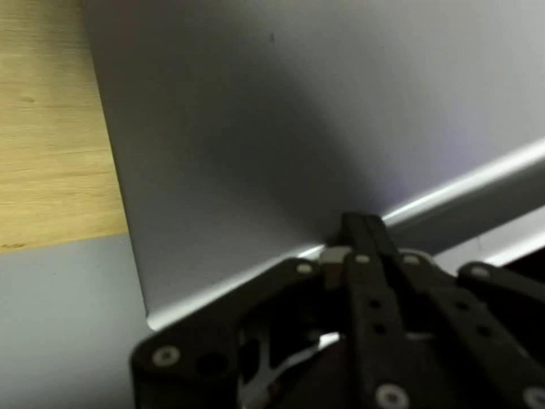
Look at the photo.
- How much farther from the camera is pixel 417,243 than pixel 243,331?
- ~54 mm
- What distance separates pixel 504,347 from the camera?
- ~85 mm
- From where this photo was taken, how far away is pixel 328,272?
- ~129 mm
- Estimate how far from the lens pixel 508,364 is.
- ~79 mm
